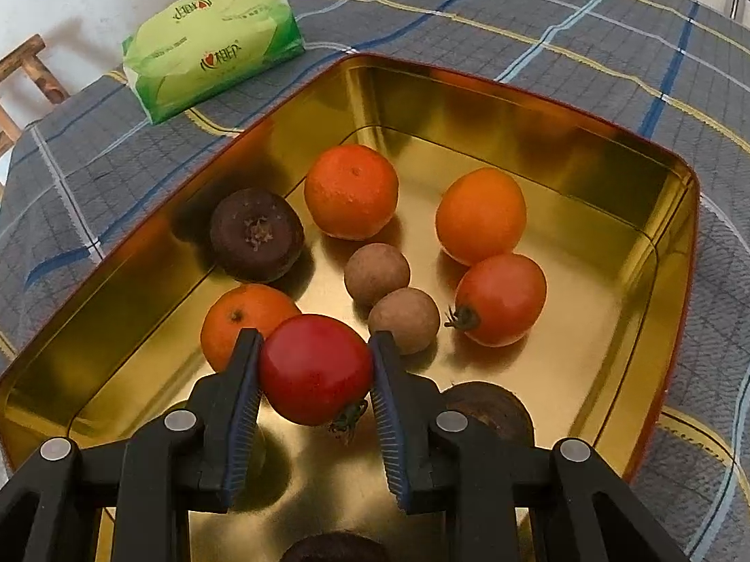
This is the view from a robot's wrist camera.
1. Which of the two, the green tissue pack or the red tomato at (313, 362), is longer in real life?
the green tissue pack
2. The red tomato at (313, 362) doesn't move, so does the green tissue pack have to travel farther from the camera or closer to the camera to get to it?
closer
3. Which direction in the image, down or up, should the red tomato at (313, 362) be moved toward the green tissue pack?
up
